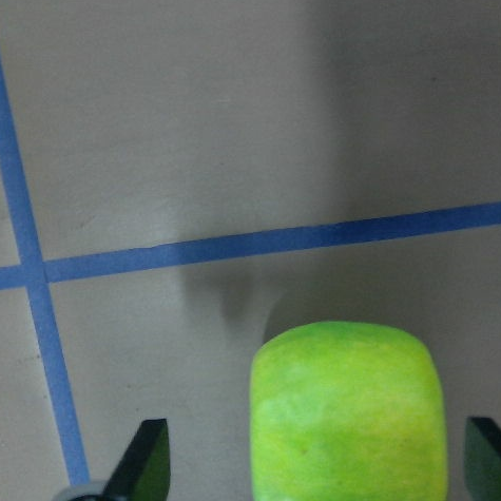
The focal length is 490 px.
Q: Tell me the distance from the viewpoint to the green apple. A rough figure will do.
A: 6 inches.
